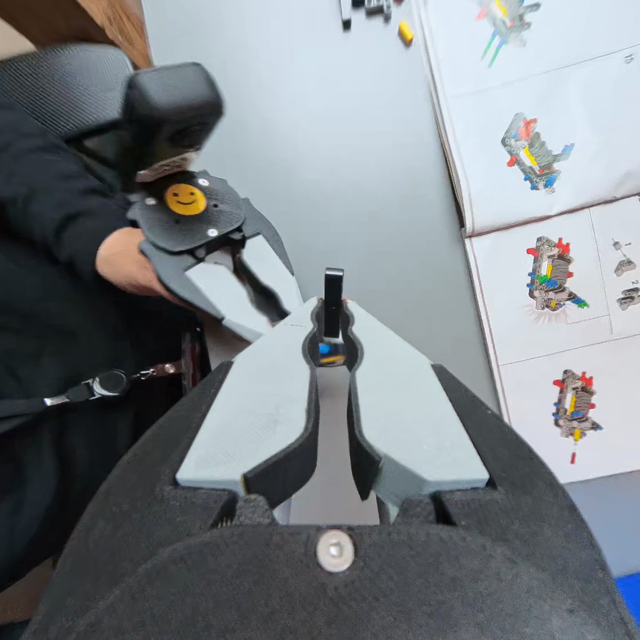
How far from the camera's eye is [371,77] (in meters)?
0.307

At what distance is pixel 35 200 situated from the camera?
0.284 m

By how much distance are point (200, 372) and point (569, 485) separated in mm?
425

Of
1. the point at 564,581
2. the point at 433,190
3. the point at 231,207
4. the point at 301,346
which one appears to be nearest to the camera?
the point at 564,581

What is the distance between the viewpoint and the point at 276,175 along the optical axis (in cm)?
32.3

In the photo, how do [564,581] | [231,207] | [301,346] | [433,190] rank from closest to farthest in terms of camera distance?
[564,581] → [301,346] → [231,207] → [433,190]

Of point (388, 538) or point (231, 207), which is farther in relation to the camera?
point (231, 207)

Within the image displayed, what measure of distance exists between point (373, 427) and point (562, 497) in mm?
39

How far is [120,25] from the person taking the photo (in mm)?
917

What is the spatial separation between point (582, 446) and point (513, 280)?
7.07 inches

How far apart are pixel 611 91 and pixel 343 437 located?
403mm

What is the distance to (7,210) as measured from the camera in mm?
290

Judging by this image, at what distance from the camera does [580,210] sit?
0.288 metres

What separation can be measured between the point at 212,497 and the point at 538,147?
1.208 ft

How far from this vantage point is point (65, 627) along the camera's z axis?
45 millimetres

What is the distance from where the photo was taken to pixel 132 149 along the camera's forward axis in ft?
0.612

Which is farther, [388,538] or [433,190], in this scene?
[433,190]

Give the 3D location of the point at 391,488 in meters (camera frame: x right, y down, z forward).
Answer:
(0.016, 0.037, 0.067)

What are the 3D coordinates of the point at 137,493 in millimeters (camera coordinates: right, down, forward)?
(-35, 34, 61)

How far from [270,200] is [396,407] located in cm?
29.2

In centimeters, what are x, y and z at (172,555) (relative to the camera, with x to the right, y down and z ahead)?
(-2.3, 3.7, 4.9)

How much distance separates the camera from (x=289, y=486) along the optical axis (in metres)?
0.070

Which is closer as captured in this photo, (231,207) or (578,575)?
(578,575)
